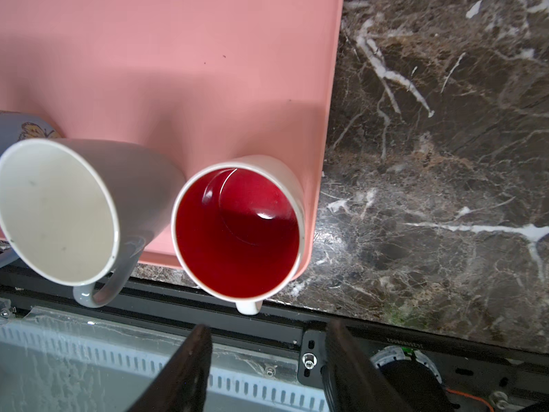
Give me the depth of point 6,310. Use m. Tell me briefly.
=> The distance between the lens and point 6,310 is 0.295 meters.
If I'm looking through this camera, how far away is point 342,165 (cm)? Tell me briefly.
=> Point 342,165 sits 20.3 centimeters from the camera.
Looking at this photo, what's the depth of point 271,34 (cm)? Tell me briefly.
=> The z-distance from the camera to point 271,34 is 18.1 centimeters.
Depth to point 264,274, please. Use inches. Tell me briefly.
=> Measured from the camera, point 264,274 is 6.6 inches away.
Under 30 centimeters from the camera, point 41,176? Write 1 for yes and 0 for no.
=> 1
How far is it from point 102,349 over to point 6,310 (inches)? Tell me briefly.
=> In the real scene, point 102,349 and point 6,310 are separated by 5.5 inches, point to point.
